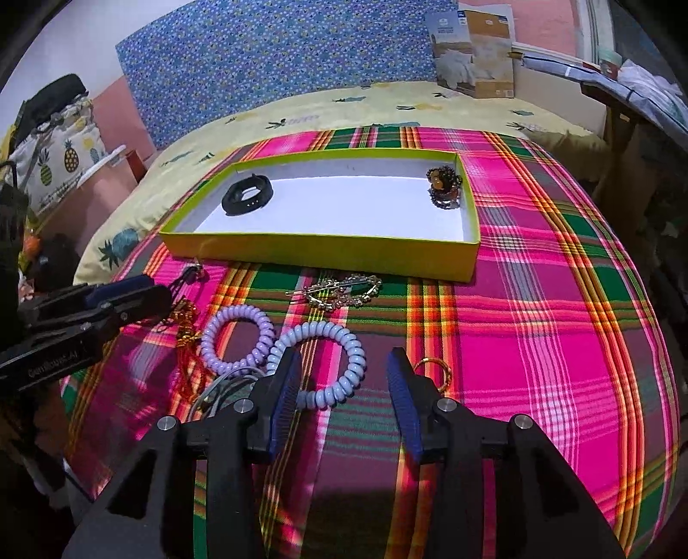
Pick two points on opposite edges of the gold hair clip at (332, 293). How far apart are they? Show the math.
Physical size ≈ 5.1 cm
Edge pixels: (303, 296), (380, 289)
Size in the image = √((380 - 303)² + (296 - 289)²) = 77 px
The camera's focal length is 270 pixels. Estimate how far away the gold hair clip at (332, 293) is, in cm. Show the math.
Depth = focal length × physical size / size in the image = 270 × 5.1 / 77 = 17.9 cm
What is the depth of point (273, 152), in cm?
38.8
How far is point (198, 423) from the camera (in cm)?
6.9
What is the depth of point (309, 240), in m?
0.165
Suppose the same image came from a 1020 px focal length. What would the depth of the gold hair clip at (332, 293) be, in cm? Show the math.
Depth = focal length × physical size / size in the image = 1020 × 5.1 / 77 = 67.6 cm
